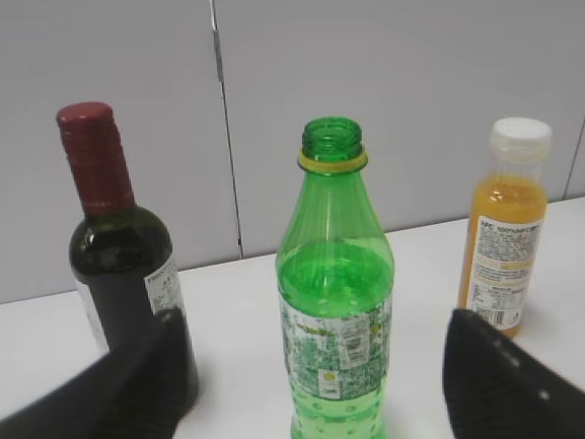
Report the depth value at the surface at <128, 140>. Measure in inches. 17.8 inches
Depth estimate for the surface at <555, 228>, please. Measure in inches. 21.9 inches
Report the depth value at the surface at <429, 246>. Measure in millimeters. 515 millimeters
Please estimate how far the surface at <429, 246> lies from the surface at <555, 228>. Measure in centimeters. 16.0 centimeters
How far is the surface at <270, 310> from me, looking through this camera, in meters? 0.431 meters
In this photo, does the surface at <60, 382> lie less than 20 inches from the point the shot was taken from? Yes
